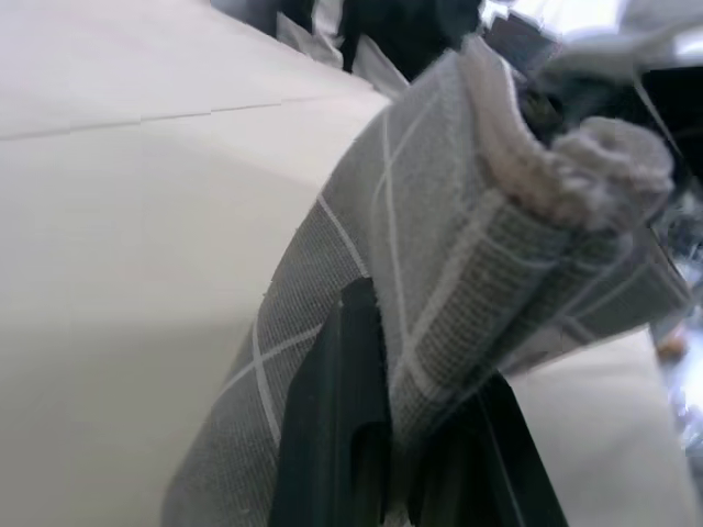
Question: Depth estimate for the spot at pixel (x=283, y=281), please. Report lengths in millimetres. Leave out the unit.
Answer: 112

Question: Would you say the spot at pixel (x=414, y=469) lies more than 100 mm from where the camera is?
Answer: no

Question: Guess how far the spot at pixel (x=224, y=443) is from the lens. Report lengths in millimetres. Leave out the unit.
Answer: 90

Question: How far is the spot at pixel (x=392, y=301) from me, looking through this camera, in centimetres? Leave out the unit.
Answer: 6.7

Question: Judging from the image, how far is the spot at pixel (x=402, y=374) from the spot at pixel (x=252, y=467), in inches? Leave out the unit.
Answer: 1.5

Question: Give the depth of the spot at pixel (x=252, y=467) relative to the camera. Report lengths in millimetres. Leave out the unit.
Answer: 80

